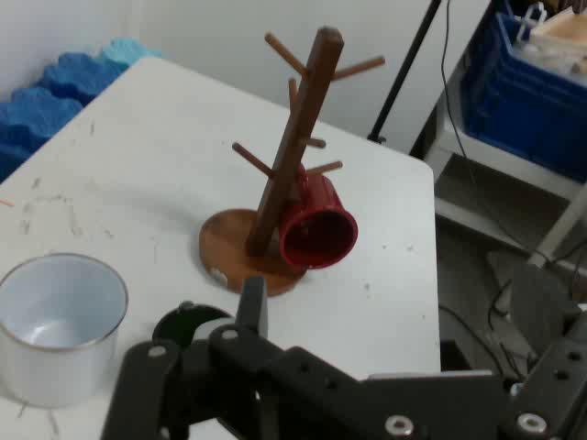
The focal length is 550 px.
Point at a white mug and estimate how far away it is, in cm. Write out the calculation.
Pixel: (58, 324)
Opposite edges: (64, 253), (64, 406)
Size in the image = 406 - 253 = 153 px
Physical size: about 13.7 cm
Depth = focal length * physical size / size in the image = 550 * 13.7 / 153 = 49.2 cm
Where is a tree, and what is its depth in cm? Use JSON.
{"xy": [297, 147], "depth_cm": 59.6}
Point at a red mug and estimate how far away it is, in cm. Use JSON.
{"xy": [316, 230], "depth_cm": 70.7}
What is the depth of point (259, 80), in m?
1.407
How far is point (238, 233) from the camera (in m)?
0.738
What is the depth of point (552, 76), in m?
1.399
